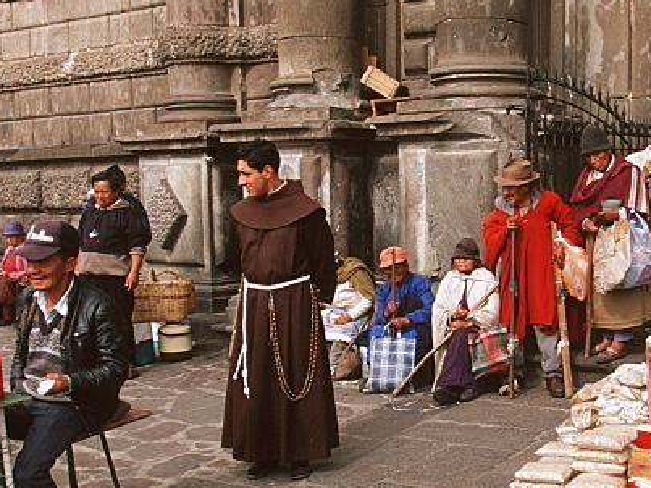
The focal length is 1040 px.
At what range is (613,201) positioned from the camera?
7.67 metres

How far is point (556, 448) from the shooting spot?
2.56m

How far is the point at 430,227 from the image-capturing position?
8.50 metres

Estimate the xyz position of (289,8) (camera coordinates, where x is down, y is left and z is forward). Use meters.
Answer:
(-2.11, 0.29, 9.87)

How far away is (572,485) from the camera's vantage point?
235cm

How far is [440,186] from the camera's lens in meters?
8.40

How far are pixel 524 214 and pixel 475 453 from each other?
2.27 meters

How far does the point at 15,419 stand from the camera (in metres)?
4.75

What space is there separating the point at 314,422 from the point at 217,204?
4956 millimetres

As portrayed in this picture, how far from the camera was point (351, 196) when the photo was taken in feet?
30.8

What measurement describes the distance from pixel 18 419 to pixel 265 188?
6.43ft

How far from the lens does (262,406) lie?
5876mm

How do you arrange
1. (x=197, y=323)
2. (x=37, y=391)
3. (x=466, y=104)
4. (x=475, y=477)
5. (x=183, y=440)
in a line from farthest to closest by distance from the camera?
(x=197, y=323), (x=466, y=104), (x=183, y=440), (x=475, y=477), (x=37, y=391)

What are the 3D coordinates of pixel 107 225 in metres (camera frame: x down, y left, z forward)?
(-0.13, 1.71, 8.78)

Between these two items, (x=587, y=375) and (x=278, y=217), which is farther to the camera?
(x=587, y=375)

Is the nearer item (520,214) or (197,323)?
(520,214)

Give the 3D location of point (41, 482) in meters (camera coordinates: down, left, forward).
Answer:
(1.01, 1.18, 4.53)

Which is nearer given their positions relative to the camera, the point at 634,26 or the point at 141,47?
the point at 634,26

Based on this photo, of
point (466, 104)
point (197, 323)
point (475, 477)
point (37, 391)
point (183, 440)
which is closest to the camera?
point (37, 391)

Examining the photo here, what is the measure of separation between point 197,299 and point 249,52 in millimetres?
2526

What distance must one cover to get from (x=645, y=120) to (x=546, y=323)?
7.03 feet

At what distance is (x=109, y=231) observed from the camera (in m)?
8.77

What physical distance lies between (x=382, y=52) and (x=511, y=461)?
5167mm
